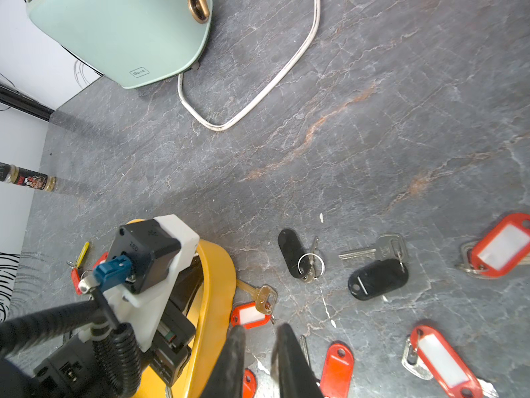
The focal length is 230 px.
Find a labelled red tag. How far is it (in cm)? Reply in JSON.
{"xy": [447, 367], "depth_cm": 15.9}
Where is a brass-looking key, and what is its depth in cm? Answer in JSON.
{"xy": [264, 294], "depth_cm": 23.8}
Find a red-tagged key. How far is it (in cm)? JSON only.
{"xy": [517, 236], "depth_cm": 15.7}
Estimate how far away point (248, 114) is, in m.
0.30
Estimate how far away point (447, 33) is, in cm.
20.5
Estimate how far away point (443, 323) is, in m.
0.17
